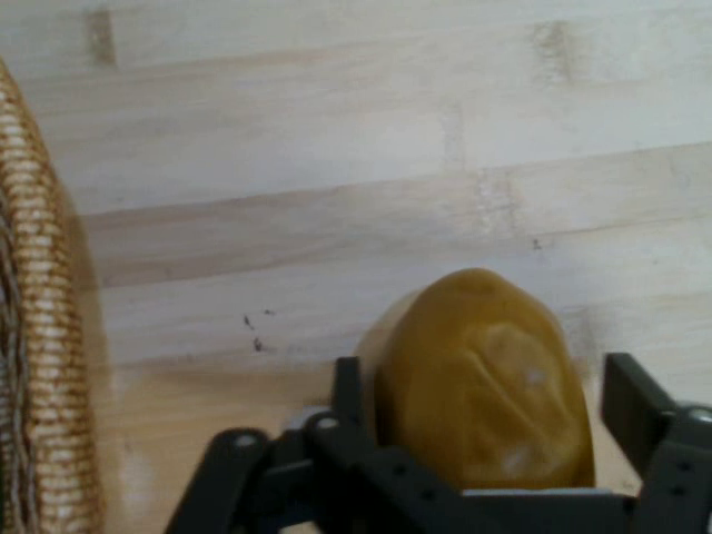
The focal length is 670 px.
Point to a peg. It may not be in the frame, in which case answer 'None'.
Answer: None
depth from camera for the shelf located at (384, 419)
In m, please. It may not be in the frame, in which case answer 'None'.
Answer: None
At which pixel can you see the yellow-brown potato, and how far away, in m? It may not be in the frame, in which case answer 'None'.
Answer: (481, 378), 0.160 metres
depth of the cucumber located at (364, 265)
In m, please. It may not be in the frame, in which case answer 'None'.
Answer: None
